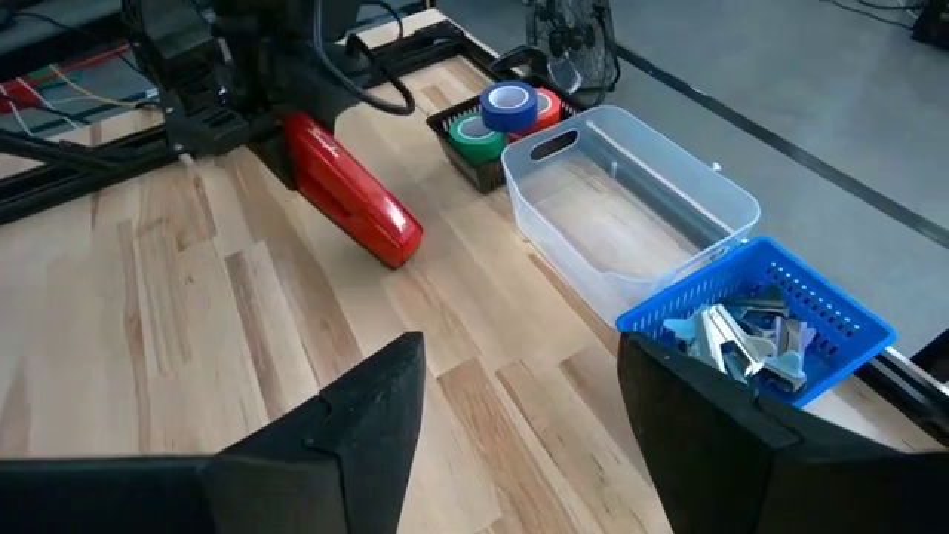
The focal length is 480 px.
Operator: need width of the blue tape roll located at (509, 98)
Robot: It measures about 58 mm.
Operator: How far from the camera would you say the blue tape roll located at (509, 98) is?
Robot: Estimated at 524 mm.
